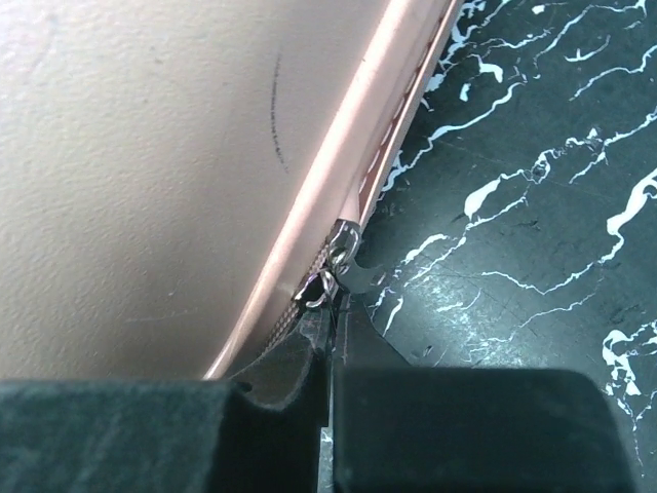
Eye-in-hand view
true distance point (446, 139) to point (610, 44) (millimetres): 107
estimated depth of point (495, 31) (millimetres): 257
measured depth of point (427, 188) (millimetres): 245
farther object (point (640, 314) | point (610, 44)): point (610, 44)
true distance point (427, 188) to point (640, 314) (millimetres): 124
distance camera to point (553, 406) (millimetres): 31
spatial distance point (553, 406) to point (495, 31) (millimetres): 278
